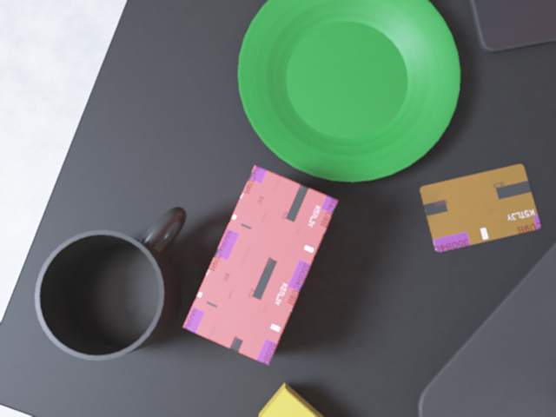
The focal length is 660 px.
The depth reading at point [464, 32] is 54.4 cm.
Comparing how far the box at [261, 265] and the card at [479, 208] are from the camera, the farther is the card.
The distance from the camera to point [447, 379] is 49.7 cm.
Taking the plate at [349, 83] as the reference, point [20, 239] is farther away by 60.8 cm.
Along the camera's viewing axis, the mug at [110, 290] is 51.3 cm out.
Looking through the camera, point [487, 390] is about 49.5 cm away.
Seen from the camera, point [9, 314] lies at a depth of 51.5 cm.
